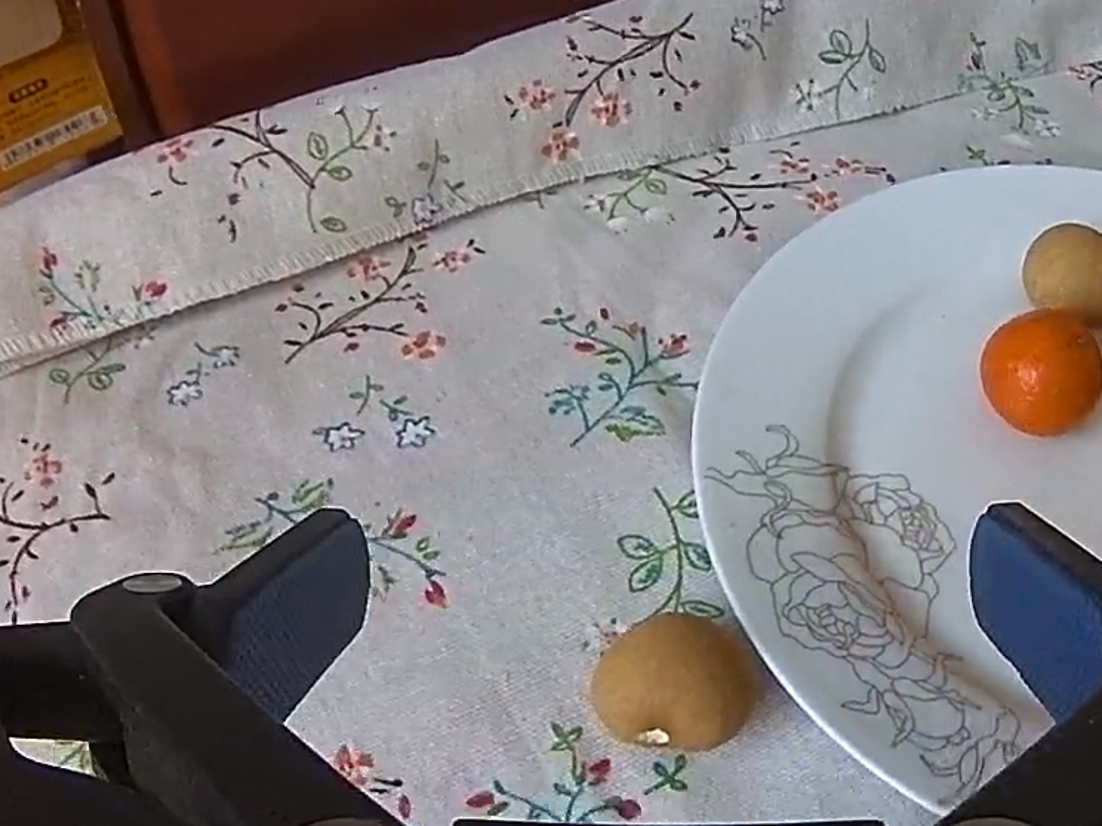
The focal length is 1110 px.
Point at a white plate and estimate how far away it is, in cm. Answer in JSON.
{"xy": [856, 447], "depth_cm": 25.3}
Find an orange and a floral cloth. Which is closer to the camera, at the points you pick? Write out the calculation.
Orange: at (1044, 373), depth ≈ 24.1 cm
Floral cloth: at (428, 299), depth ≈ 29.8 cm
Depths: 24.1 < 29.8
Closer to the camera: orange
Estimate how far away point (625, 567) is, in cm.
23.5
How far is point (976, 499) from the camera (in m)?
0.242
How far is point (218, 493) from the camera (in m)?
0.248
